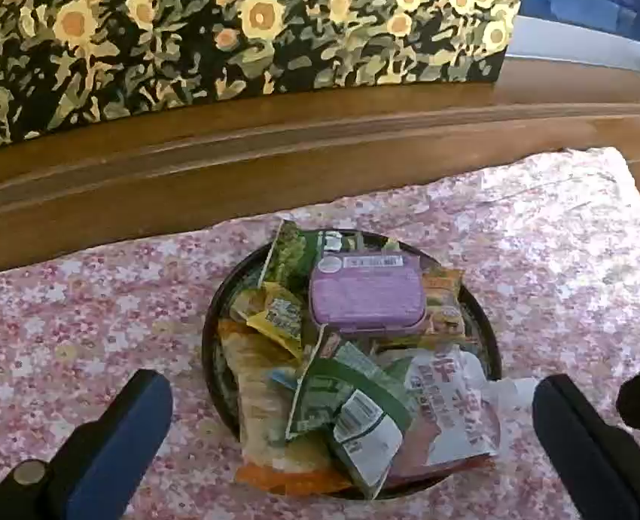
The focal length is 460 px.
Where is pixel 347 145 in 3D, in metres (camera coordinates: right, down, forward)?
(0.017, -0.074, 0.291)

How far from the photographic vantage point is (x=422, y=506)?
0.213 metres

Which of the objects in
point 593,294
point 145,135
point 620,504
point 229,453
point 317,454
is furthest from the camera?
point 593,294

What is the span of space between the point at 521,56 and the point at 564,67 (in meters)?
0.065

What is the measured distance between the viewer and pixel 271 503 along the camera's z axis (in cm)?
20.5

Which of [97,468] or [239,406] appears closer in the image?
[97,468]

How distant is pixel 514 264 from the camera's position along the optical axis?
33.3 centimetres

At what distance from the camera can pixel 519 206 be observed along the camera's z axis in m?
0.355

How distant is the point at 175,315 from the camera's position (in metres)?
0.260

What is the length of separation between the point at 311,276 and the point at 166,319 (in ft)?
0.291

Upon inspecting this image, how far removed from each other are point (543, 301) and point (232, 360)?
228 mm

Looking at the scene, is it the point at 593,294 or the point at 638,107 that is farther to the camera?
the point at 638,107

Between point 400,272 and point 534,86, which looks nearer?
point 400,272

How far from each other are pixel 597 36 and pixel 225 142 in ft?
1.608

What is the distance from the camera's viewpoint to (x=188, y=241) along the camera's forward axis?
0.276m

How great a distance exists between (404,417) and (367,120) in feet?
0.634

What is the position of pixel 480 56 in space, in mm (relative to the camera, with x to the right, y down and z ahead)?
(130, -167, 335)

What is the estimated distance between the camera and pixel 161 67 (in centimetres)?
24.2

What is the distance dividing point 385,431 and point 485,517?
0.314 feet

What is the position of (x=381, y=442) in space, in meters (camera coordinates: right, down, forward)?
(0.025, 0.077, 0.182)

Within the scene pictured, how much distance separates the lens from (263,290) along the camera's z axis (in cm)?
25.3

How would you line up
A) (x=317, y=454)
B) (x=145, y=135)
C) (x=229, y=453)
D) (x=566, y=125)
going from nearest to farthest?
(x=317, y=454), (x=229, y=453), (x=145, y=135), (x=566, y=125)

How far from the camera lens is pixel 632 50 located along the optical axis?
497 millimetres
